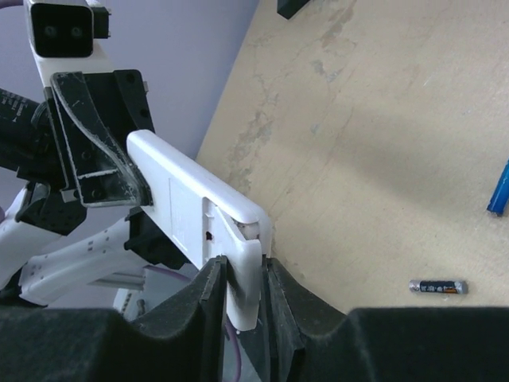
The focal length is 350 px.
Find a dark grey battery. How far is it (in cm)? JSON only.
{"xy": [454, 286], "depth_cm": 25.7}
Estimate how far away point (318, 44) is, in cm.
48.5
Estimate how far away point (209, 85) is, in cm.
73.2
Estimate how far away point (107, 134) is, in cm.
23.8
